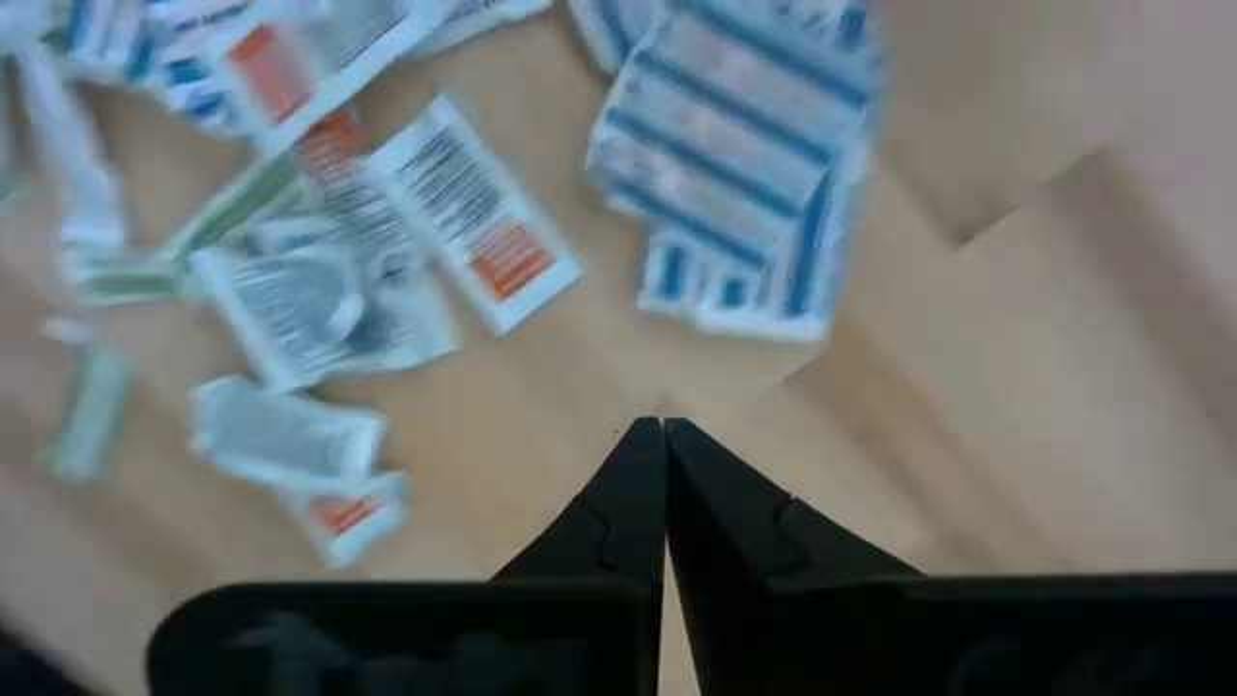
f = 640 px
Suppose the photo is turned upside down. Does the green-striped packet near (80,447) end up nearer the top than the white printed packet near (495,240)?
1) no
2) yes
2

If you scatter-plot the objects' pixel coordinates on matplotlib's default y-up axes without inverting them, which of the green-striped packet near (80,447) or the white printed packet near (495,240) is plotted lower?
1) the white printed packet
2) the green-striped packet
1

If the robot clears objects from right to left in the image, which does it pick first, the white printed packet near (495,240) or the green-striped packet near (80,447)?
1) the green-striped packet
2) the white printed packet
2

